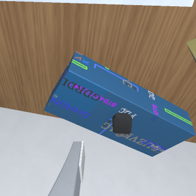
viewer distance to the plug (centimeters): 18
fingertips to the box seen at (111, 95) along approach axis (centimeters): 6
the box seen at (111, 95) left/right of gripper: left
